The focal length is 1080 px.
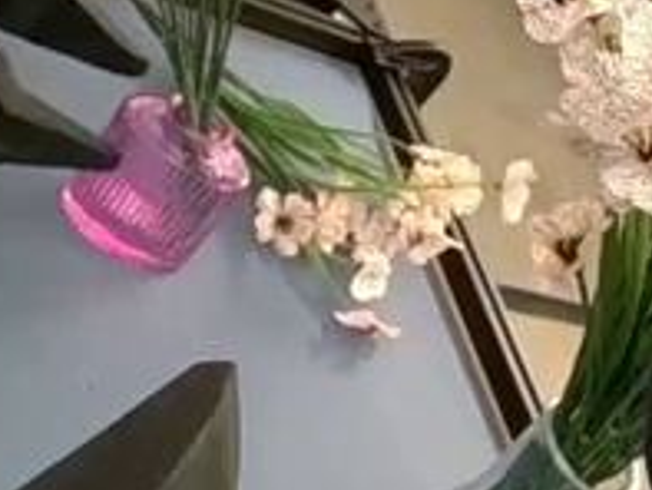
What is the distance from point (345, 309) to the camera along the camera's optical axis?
59.5 cm

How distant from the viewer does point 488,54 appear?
9.529 ft

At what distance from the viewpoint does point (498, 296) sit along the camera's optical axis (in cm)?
65.7

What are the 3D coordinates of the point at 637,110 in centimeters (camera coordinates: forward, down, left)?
(25.2, -3.2, -7.4)

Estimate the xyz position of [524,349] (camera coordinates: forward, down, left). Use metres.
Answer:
(0.632, 0.061, -0.118)

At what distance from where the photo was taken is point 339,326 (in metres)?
0.58

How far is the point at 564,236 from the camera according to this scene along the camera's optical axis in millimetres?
304

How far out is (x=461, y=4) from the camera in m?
3.02

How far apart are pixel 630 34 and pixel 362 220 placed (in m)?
0.37

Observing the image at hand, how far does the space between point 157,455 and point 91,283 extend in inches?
16.86

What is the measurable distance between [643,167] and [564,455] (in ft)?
0.51

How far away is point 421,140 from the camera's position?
72.0cm

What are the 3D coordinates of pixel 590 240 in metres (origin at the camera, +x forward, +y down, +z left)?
(0.308, -0.002, -0.077)

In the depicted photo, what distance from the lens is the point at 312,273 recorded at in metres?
0.60

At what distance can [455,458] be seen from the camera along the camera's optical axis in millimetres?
565

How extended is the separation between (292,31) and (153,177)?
0.28 metres
